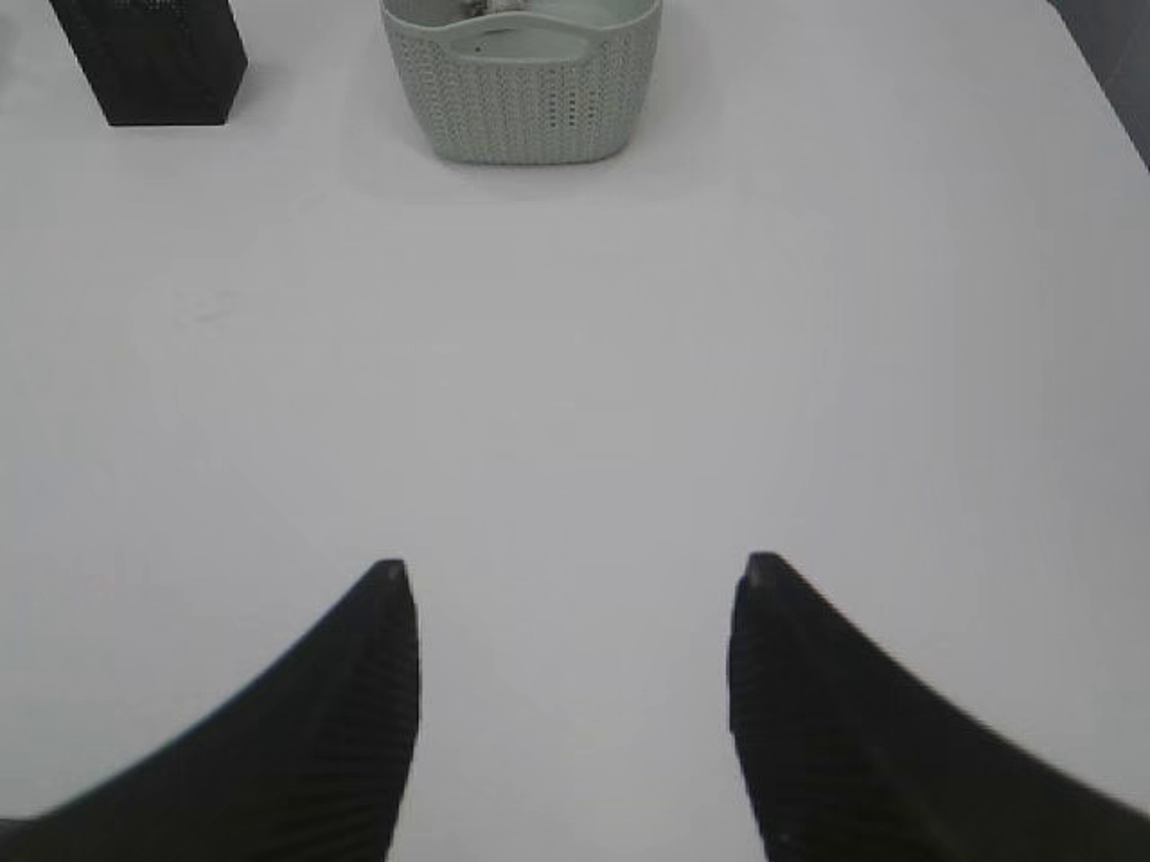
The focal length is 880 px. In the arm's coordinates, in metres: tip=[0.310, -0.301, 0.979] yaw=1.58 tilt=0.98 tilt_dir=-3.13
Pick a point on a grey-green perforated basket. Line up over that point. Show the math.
Grey-green perforated basket: at (541, 85)
Where the gripper would land: (563, 799)
Error right in the image ≈ -0.009 m
Error up in the image ≈ 0.338 m
Image right, in the arm's axes = (cos(yaw), sin(yaw)) = (cos(1.58), sin(1.58)) = (-0.009, 1.000)
Image up, in the arm's axes = (-sin(yaw), cos(yaw)) = (-1.000, -0.009)
Move = error right × image right + error up × image up = -0.009 × (-0.009, 1.000) + 0.338 × (-1.000, -0.009) = (-0.338, -0.012) m
Goal = tip + move = (0.310, -0.301) + (-0.338, -0.012) = (-0.028, -0.313) m
Length of the move = √((-0.338)² + (-0.012)²) = 0.338 m
Lined up to begin with (within 0.02 m)? 0.338 ≥ 0.02, so no
